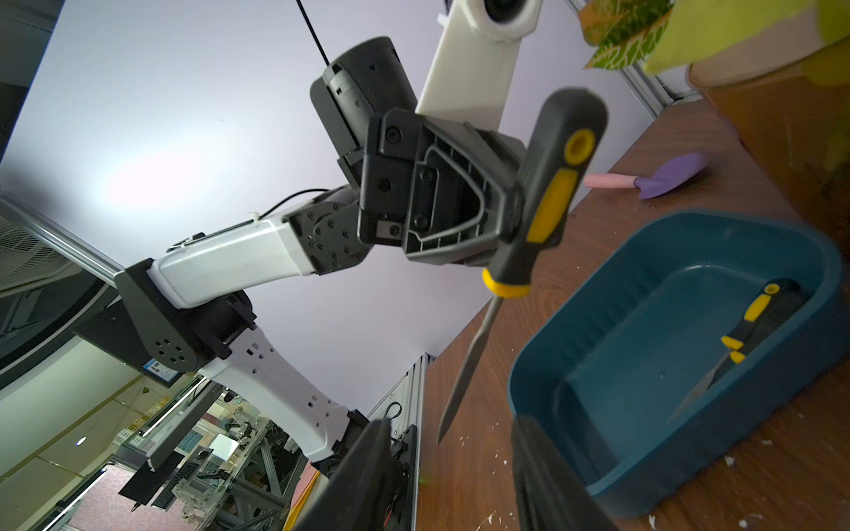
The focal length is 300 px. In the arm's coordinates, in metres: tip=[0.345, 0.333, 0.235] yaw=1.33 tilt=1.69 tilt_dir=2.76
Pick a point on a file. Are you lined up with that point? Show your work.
File: pixel (550, 193)
Going straight down, the gripper lands: below the image
Gap right in the image ≈ 0.075 m
Gap up in the image ≈ 0.015 m
Image right, in the arm's axes = (cos(yaw), sin(yaw)) = (cos(1.33), sin(1.33)) = (0.238, 0.971)
Image up, in the arm's axes = (-sin(yaw), cos(yaw)) = (-0.971, 0.238)
Move = gap right · image right + gap up · image up = 0.075 · (0.238, 0.971) + 0.015 · (-0.971, 0.238) = (0.003, 0.076) m
Goal = tip + move = (0.345, 0.333) + (0.003, 0.076) = (0.348, 0.409) m
Distance to move = √(0.003² + 0.076²) = 0.076 m
Lined up (within 0.02 m)? 0.076 ≥ 0.02, so no
